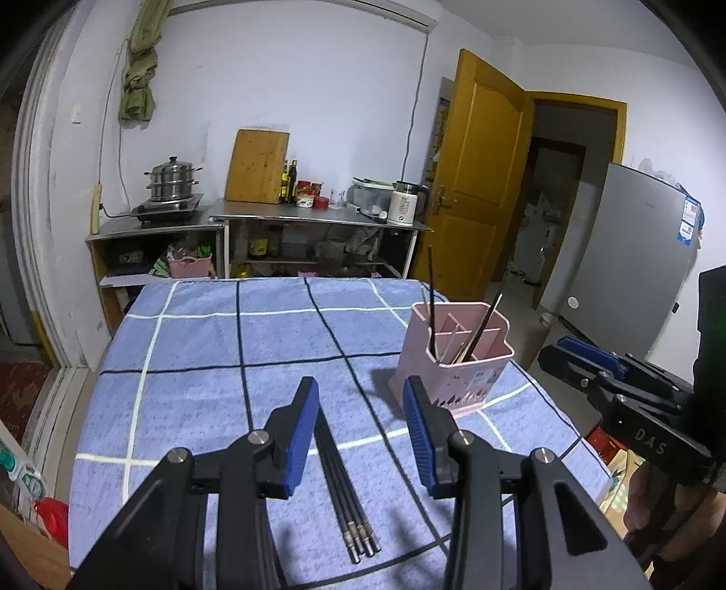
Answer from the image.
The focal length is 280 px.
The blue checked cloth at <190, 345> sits forty centimetres from the camera.
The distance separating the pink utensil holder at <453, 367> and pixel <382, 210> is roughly one hundred forty-two centimetres.
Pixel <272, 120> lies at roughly one hundred twenty-eight centimetres from the camera.
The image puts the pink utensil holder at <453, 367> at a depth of thirty-one centimetres.
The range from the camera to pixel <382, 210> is one hundred fifty-seven centimetres.
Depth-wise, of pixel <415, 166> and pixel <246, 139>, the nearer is pixel <246, 139>.
